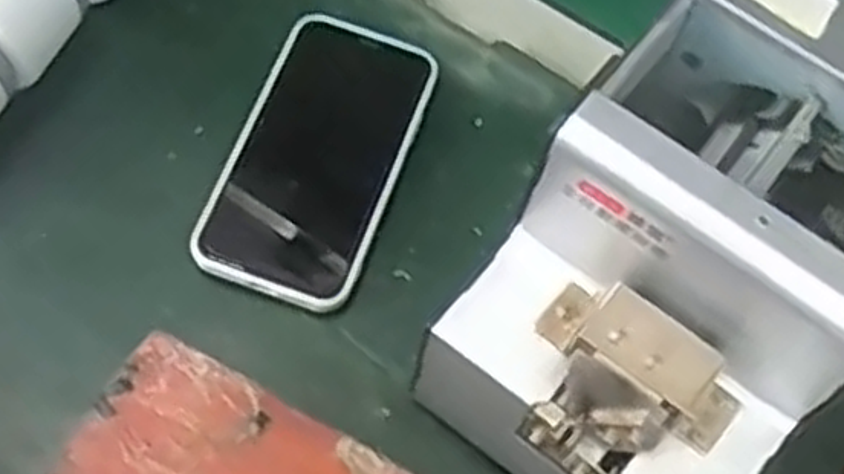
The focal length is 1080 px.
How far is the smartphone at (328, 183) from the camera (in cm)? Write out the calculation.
Edges: (366, 29), (263, 295)
Actual span parallel to the image plane ≈ 13.1 cm
Apparent span = √((366 - 263)² + (295 - 29)²) = 285 px
Depth = focal length × actual span / apparent span = 1080 × 13.1 / 285 = 49.6 cm
